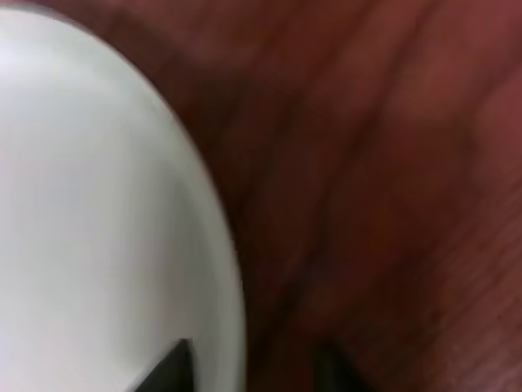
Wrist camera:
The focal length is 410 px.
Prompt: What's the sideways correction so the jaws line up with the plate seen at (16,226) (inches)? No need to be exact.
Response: Centering the tool tip on the plate seen at (16,226) calls for a sideways translation of 3 inches left.

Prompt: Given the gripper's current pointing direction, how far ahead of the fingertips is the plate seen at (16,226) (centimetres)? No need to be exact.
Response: Along where the gripper points, the separation between its tips and the plate seen at (16,226) is 5 centimetres.

